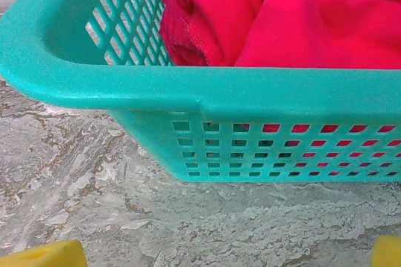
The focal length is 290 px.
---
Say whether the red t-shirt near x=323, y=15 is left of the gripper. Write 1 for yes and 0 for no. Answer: 0
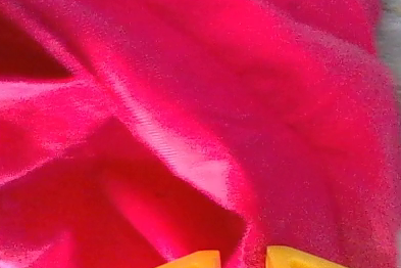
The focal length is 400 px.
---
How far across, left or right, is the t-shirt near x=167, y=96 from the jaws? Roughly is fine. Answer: Left 17 mm.
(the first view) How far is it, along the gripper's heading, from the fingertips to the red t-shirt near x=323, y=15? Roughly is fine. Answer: 95 mm.
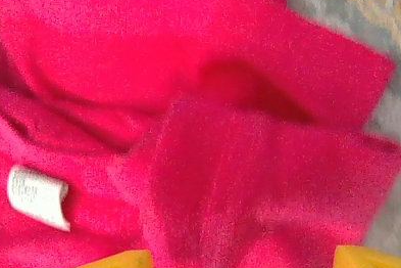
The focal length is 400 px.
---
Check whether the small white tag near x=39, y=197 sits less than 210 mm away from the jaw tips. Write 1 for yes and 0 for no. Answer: 1
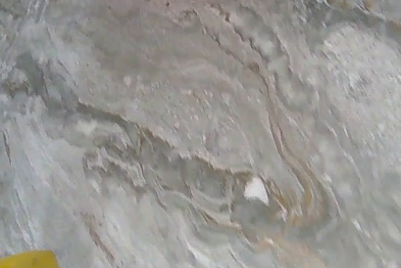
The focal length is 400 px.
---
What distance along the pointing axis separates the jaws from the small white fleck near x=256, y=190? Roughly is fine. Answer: 172 mm.
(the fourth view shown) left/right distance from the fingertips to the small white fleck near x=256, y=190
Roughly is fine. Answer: Right 12 mm.
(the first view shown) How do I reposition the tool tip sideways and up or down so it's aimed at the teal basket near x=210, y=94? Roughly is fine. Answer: Left 5 mm, then up 53 mm.
